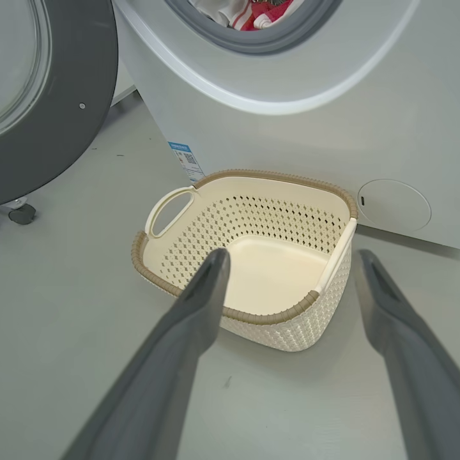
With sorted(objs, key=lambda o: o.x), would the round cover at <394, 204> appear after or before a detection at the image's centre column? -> After
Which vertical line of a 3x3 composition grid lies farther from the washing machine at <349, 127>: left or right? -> Left
